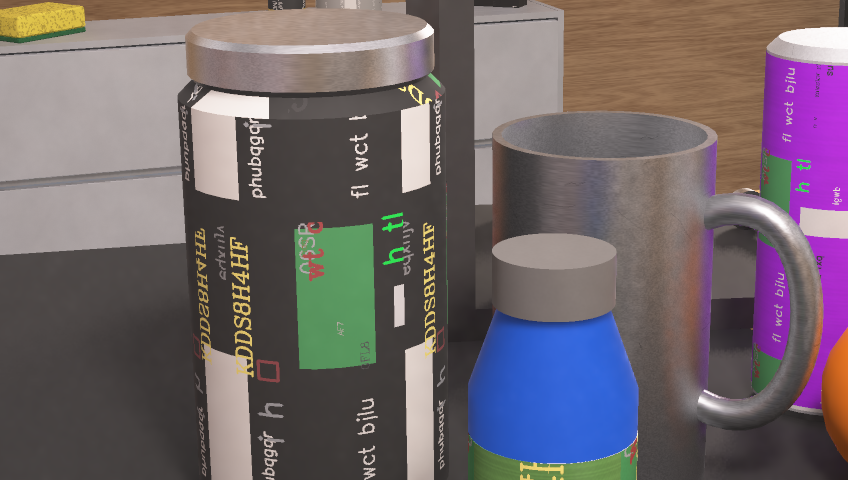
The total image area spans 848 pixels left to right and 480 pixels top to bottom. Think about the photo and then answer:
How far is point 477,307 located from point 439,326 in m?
0.162

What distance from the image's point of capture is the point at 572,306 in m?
0.379

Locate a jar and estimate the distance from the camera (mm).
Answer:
(316, 245), 466 mm

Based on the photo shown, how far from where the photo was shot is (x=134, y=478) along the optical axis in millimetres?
540

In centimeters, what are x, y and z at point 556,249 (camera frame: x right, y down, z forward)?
(3.2, 0.2, 39.2)

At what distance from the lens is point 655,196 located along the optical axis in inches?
19.05

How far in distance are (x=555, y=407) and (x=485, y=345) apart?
0.084ft

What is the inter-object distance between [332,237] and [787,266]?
139mm

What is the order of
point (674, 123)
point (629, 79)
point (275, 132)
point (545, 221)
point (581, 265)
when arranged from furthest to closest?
point (629, 79), point (674, 123), point (545, 221), point (275, 132), point (581, 265)

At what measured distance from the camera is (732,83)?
3.203 metres

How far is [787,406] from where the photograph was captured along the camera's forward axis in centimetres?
50.5

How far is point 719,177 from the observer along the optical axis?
3251 millimetres

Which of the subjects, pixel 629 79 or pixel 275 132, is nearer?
pixel 275 132

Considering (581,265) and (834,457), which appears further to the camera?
(834,457)

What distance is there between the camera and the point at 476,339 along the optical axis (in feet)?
2.175

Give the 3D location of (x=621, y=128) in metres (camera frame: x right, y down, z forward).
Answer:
(0.066, -0.037, 0.544)

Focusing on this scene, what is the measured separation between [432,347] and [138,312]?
0.242m

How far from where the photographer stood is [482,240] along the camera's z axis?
29.66 inches
